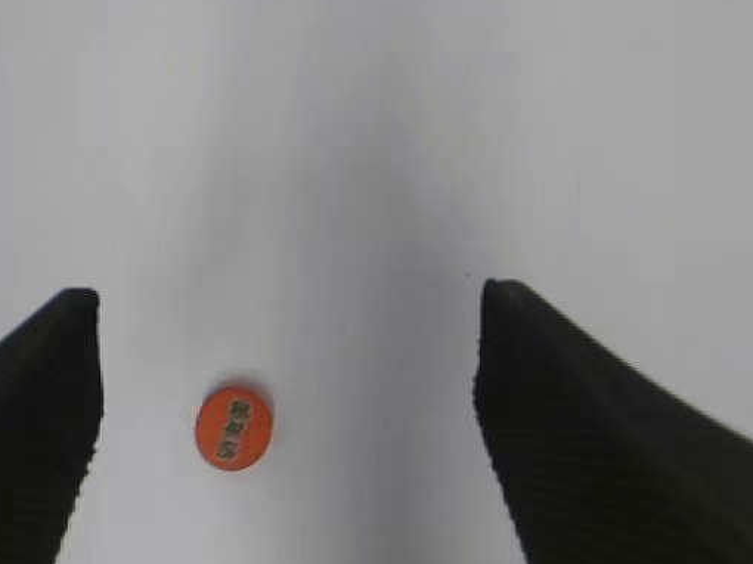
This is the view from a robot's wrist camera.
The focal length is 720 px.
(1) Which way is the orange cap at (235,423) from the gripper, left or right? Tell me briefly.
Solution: With the gripper as reference, the orange cap at (235,423) sits to the left.
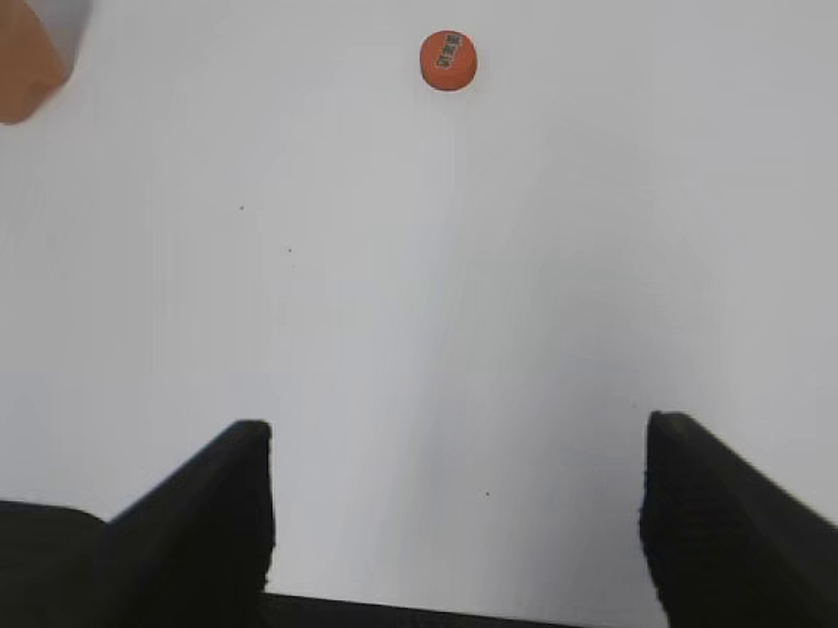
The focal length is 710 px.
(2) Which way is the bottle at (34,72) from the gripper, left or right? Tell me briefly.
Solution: With the gripper as reference, the bottle at (34,72) sits to the left.
